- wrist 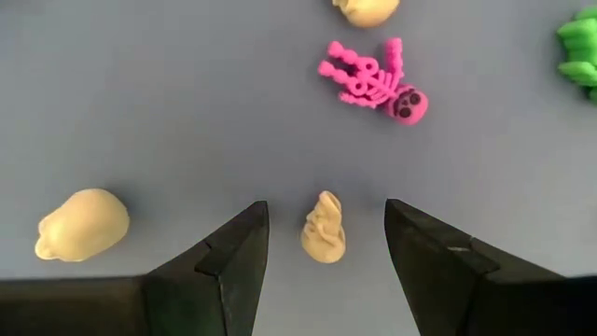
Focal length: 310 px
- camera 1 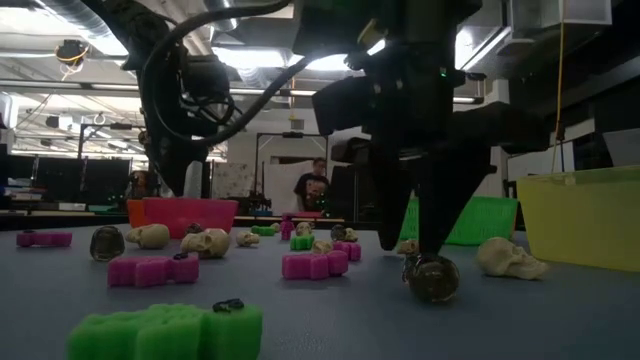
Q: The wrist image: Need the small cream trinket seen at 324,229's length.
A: 2.5 centimeters
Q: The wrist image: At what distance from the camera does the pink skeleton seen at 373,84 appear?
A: 8.8 centimeters
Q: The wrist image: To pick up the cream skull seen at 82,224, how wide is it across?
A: 1.8 centimeters
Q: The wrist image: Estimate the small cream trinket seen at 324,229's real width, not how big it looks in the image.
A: 1.3 centimeters
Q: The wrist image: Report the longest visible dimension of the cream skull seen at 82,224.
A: 3.3 centimeters
